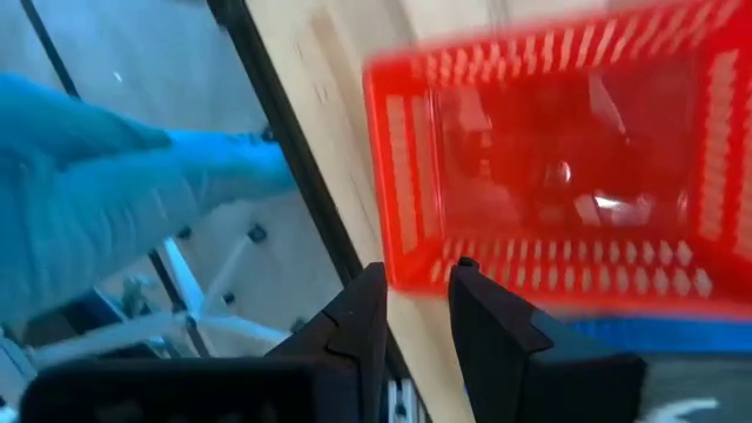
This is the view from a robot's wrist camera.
**In which lateral direction, left or right, does the red basket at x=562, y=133 sit relative to the gripper?
1: right
2: left**
1

**Forward distance along the tool axis, fingertips to the red basket?
1: 352 millimeters
2: 190 millimeters
3: 55 millimeters
4: 102 millimeters**
4

**In its own camera frame, must the tool tip rise or drop to point straight at the red basket?
1: up
2: down**
1

